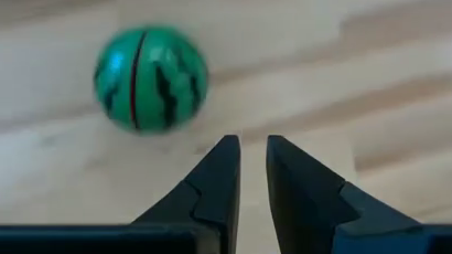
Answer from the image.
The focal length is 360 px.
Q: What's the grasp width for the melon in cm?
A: Around 5.8 centimetres across.
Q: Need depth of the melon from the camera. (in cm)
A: 17.3 centimetres from the camera.
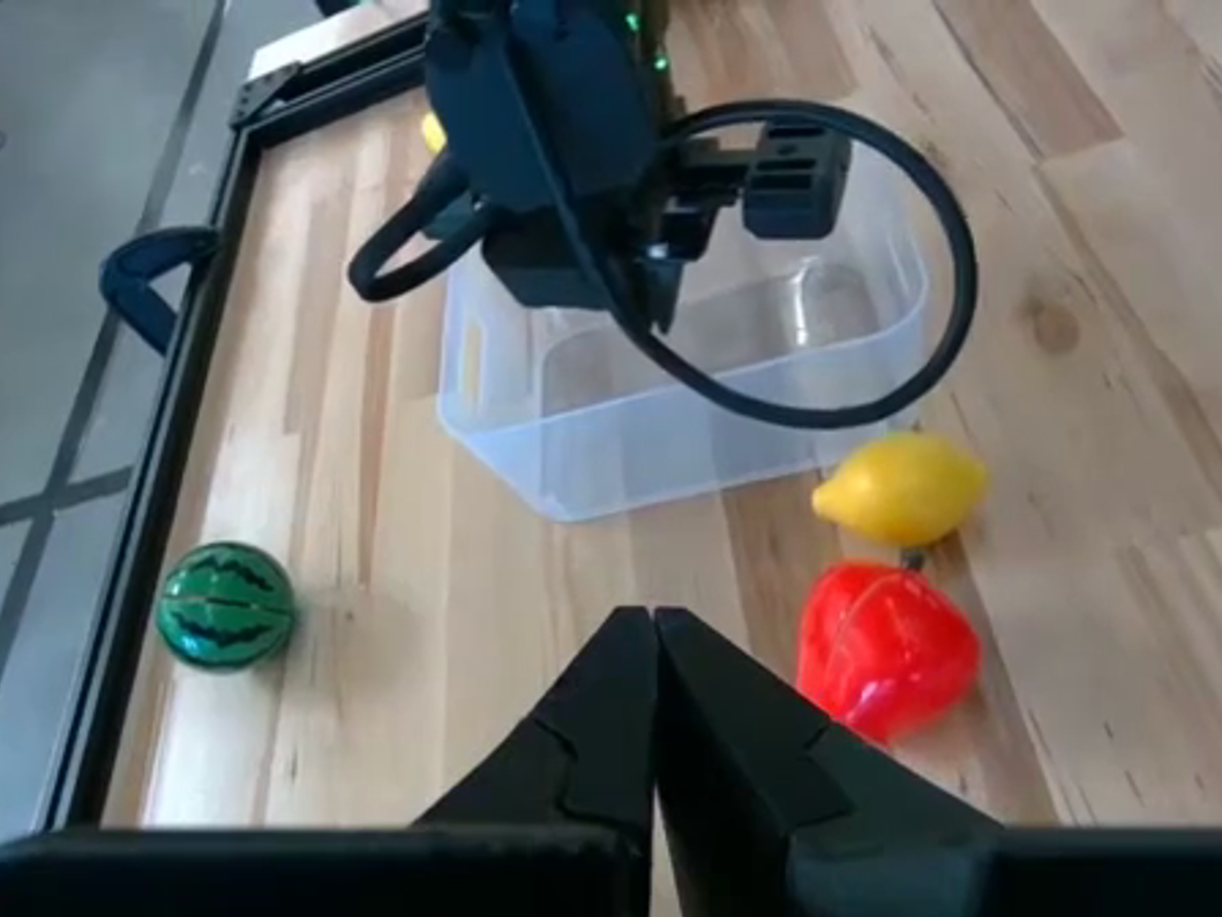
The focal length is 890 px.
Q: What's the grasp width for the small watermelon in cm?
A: Around 6.2 centimetres across.
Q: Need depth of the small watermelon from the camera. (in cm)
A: 40.0 centimetres from the camera.
